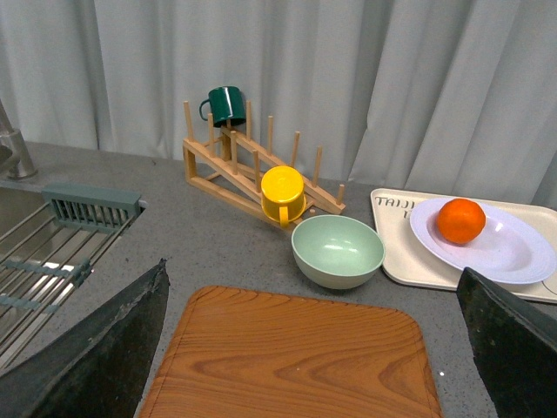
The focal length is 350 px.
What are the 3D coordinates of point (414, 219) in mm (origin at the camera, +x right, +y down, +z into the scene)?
(247, 11, 626)

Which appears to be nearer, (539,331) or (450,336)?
(539,331)

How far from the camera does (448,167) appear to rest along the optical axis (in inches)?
28.10

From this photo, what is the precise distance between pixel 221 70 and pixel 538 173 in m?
0.68

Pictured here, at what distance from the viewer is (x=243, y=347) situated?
0.40 meters

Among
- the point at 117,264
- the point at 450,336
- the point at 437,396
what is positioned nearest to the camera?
the point at 437,396

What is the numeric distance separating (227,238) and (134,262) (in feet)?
0.50

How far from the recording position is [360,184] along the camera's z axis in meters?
0.78

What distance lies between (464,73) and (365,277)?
419mm

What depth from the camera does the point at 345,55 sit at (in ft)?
2.06

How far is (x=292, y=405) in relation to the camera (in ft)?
1.15

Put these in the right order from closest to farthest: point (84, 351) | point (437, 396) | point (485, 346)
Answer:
point (84, 351), point (485, 346), point (437, 396)

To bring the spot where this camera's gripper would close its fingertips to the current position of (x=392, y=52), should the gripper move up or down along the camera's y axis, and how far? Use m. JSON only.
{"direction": "up", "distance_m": 0.303}

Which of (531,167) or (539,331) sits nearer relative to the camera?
(539,331)

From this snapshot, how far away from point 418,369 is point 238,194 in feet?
1.46

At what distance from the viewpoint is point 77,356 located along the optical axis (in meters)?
0.06

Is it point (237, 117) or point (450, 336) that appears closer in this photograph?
point (450, 336)

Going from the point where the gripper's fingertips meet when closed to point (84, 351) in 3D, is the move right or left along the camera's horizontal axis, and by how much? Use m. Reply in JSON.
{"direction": "left", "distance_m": 0.047}

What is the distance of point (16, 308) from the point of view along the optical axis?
510 mm

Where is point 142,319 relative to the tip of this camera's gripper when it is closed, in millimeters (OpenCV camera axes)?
(-43, 7, -20)

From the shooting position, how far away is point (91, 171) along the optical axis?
762mm

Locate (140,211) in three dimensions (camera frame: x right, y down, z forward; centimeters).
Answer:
(-26.8, -0.6, 67.6)

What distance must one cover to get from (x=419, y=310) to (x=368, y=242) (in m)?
0.12

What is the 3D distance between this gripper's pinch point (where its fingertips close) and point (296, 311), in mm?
369

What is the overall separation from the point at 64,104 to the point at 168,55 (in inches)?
11.30

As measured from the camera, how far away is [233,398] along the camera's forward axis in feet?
1.16

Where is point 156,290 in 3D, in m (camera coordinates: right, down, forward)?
(-0.031, 0.020, 0.089)
